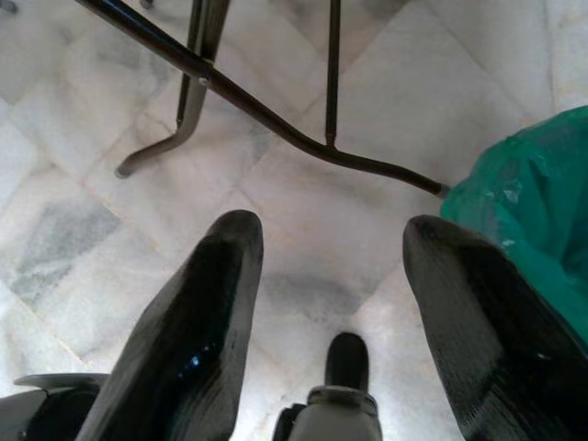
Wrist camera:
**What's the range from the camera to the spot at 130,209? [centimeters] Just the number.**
74.9

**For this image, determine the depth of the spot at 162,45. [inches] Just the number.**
14.0

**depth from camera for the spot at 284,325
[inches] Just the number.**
25.7

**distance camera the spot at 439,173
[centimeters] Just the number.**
66.9

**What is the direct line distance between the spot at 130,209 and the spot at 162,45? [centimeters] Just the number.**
46.6

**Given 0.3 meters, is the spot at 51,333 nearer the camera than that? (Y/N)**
N

